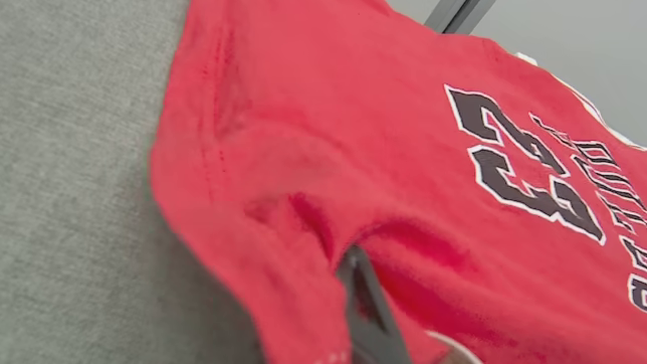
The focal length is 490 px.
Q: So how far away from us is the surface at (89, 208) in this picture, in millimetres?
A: 131 millimetres
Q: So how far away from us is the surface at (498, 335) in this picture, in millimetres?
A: 141 millimetres
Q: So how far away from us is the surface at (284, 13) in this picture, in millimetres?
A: 242 millimetres
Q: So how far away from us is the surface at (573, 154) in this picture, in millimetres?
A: 311 millimetres
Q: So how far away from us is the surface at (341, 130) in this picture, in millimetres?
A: 195 millimetres
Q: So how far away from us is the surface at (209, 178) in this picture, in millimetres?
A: 139 millimetres
